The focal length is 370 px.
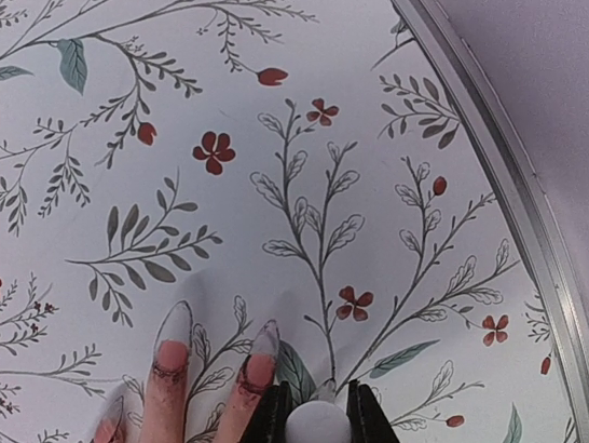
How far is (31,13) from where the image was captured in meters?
0.150

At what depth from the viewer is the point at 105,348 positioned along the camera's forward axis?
0.428ft

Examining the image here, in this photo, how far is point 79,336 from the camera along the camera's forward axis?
5.15 inches

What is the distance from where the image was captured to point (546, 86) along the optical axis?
0.506 ft

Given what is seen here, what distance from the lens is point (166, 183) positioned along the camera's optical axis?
0.139m

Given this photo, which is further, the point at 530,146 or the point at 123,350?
the point at 530,146

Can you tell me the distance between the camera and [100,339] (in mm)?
131

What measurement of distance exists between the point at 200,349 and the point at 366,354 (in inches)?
2.48

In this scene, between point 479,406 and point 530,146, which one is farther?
point 530,146

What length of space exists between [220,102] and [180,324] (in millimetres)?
88

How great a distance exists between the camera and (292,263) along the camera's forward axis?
0.136m

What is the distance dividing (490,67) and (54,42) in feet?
0.819

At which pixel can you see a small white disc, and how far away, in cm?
(317, 430), 6.7 cm

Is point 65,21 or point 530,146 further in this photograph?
point 530,146

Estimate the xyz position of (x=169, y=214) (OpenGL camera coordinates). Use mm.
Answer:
(-48, 3, -137)

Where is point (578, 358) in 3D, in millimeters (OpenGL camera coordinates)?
(180, -90, -175)

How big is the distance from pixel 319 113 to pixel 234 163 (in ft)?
0.129

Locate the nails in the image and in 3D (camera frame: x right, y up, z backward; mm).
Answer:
[174,322], at (-42, -35, -120)

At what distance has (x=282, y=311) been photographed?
13.3cm
